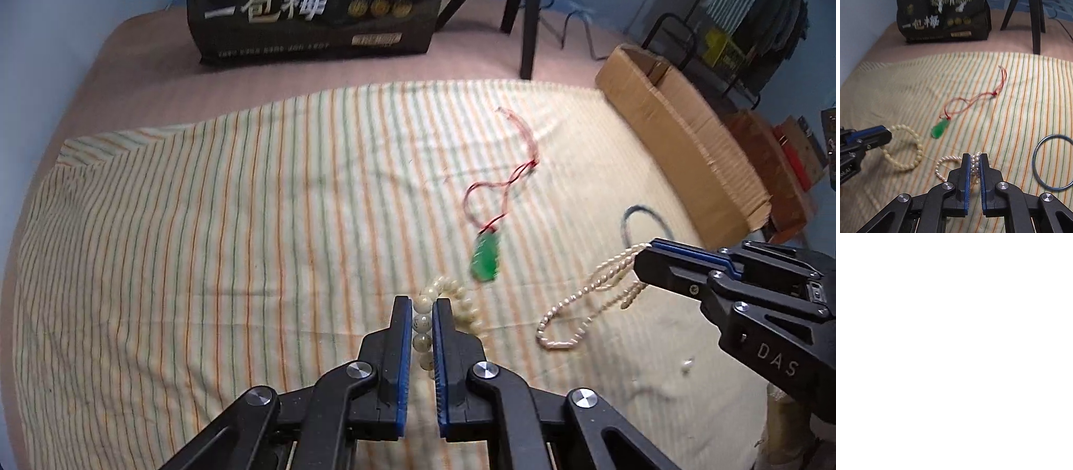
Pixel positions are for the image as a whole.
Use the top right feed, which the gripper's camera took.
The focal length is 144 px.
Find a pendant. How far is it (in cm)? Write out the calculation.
Location: (939, 129)
Endpoints: (932, 137), (946, 118)
Apparent size = sqrt((946 - 932)^2 + (137 - 118)^2) = 24 px
Actual size: about 3.3 cm
Distance = focal length * actual size / apparent size = 144 * 3.3 / 24 = 19.8 cm
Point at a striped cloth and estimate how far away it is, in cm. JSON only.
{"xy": [1024, 96], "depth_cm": 19.9}
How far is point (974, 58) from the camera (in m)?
0.252
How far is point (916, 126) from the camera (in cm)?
20.3
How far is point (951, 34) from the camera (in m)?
0.283
